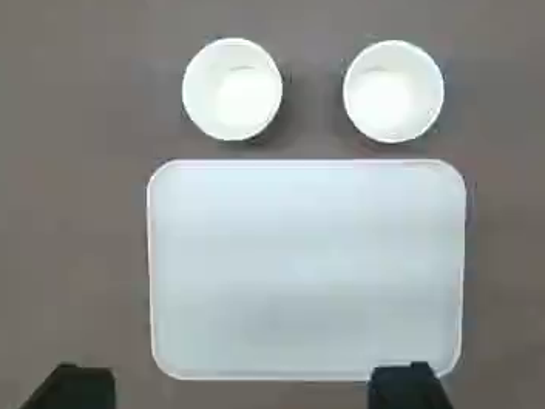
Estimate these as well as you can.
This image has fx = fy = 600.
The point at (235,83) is 0.056 m above the tabletop.
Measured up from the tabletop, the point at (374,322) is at 0.000 m.
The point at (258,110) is 0.059 m above the tabletop.
